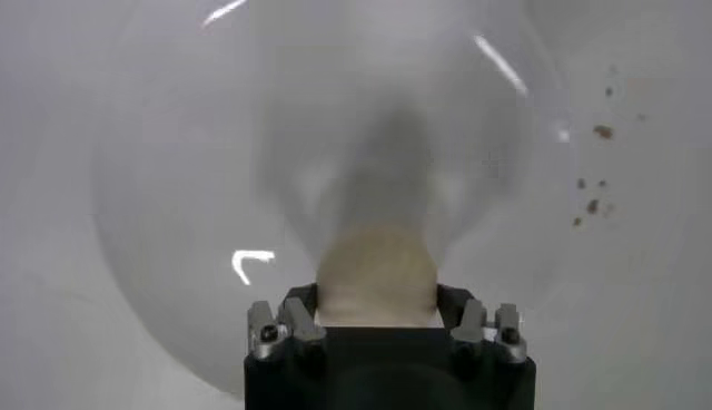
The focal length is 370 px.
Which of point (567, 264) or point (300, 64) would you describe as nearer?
point (300, 64)

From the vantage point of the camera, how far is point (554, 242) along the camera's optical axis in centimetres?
27.2

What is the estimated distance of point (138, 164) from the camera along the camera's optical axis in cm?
23.6

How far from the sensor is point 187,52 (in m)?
0.232

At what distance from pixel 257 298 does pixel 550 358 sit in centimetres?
23.4

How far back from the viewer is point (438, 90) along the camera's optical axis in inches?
10.13

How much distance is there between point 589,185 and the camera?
27.9cm

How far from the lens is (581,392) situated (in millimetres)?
293

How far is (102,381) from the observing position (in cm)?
26.2

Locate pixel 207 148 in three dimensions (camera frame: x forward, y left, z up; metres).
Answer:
(0.247, 0.104, 0.039)

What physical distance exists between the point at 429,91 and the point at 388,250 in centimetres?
11.6

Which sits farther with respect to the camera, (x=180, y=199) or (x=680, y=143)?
(x=680, y=143)

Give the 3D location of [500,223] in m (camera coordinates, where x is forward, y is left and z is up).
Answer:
(0.270, -0.104, -0.012)

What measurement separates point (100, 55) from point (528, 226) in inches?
12.75

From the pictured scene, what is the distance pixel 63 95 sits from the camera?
0.244 meters

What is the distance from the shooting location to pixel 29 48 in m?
0.240

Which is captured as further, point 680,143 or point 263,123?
point 680,143

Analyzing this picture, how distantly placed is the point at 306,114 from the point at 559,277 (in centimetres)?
22.9

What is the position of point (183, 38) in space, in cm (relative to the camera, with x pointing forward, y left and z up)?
(22.9, 11.2, 10.6)

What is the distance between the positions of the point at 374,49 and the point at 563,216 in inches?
7.26

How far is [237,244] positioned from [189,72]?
118 millimetres
